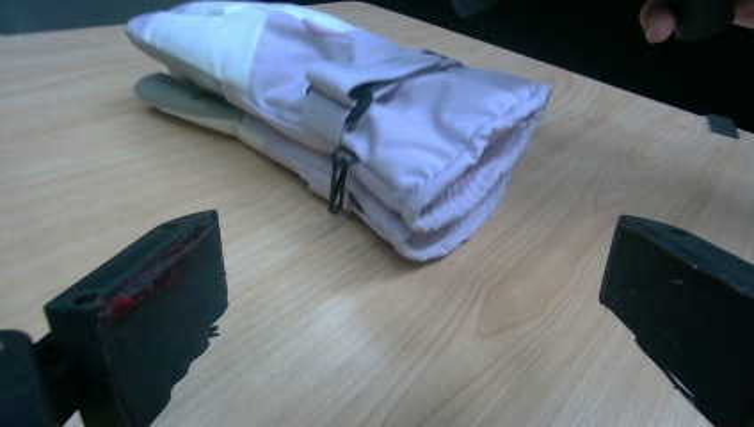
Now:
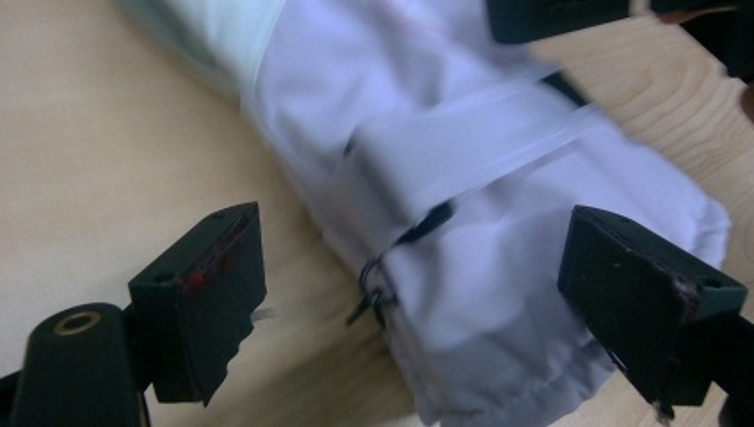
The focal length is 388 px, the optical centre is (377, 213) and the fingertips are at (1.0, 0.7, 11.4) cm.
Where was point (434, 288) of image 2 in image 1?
[373, 137]
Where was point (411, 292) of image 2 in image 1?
[361, 147]
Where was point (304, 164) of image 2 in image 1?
[287, 124]
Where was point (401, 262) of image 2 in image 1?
[352, 137]
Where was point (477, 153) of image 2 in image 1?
[382, 70]
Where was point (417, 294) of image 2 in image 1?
[365, 146]
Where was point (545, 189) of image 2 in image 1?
[427, 88]
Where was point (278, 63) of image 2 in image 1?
[260, 71]
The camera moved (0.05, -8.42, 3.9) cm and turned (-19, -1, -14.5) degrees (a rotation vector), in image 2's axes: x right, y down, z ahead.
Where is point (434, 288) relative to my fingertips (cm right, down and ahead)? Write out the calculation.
Same point in image 1: (373, 137)
Lens distortion: small
With the camera's turn undone = (373, 137) rotated by (19, 1, 14.5) degrees = (419, -8)
Disparity in y = -8 - 288 = -296 px
Pixels from centre = -8 - 213 = -221 px
Depth = (focal length * move down - pixels from centre * move ahead) / disparity = (388 * (-8.42) - (-221) * 3.9) / (-296) = (-3266.96 - (-861.9)) / (-296) = -2405.06 / (-296) = 8.1 cm
Right of the camera = (x - centre x) * depth / focal length = (434 - 377) * 8.1 / 388 = 1.2 cm
Down from the camera = (y - centre y) * depth / focal length = (288 - 213) * 8.1 / 388 = 1.6 cm
Offset = (right, down, depth) - fingertips = (1.2, 1.6, 8.1) - (1.0, 0.7, 11.4) = (0.2, 0.9, -3.3) cm
Between the fingers? maybe
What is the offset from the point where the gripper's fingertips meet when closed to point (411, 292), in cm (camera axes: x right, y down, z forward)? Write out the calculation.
Same point in image 1: (361, 147)
Lens distortion: small
With the camera's turn undone = (361, 147) rotated by (19, 1, 14.5) degrees = (403, 1)
Disparity in y = 1 - 292 = -291 px
Pixels from centre = 1 - 213 = -212 px
Depth = (focal length * move down - pixels from centre * move ahead) / disparity = (388 * (-8.42) - (-212) * 3.9) / (-291) = (-3266.96 - (-826.8)) / (-291) = -2440.16 / (-291) = 8.4 cm
Right of the camera = (x - centre x) * depth / focal length = (411 - 377) * 8.4 / 388 = 0.7 cm
Down from the camera = (y - centre y) * depth / focal length = (292 - 213) * 8.4 / 388 = 1.7 cm
Offset = (right, down, depth) - fingertips = (0.7, 1.7, 8.4) - (1.0, 0.7, 11.4) = (-0.3, 1.0, -3.0) cm
Between the fingers? maybe
